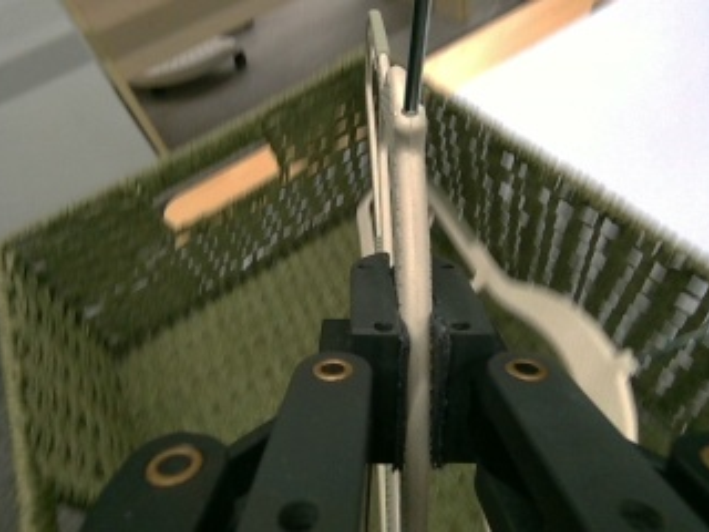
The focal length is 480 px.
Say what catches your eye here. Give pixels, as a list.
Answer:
- cream hanger [410,167]

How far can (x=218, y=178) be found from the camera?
0.460 m

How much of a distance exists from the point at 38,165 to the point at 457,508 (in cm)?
138.1

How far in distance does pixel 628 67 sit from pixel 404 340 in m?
0.476

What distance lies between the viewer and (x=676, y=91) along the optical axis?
0.410 m

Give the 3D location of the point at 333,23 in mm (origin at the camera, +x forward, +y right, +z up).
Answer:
(1916, -85, 970)

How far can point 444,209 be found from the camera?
0.312 m

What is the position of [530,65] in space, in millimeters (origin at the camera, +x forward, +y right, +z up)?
(473, 173, 198)

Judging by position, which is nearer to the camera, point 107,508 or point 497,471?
point 107,508

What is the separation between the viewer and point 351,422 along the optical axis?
0.062 m

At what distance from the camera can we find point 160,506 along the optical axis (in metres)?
0.051

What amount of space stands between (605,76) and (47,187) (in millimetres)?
1357

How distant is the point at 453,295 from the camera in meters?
0.094

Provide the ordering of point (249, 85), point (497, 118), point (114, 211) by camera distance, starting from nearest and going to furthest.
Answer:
point (114, 211)
point (497, 118)
point (249, 85)

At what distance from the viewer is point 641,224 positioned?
0.634 feet

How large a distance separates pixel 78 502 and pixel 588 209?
0.251 m

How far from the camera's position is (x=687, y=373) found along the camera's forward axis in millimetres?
216

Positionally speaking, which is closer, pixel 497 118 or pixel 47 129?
pixel 497 118
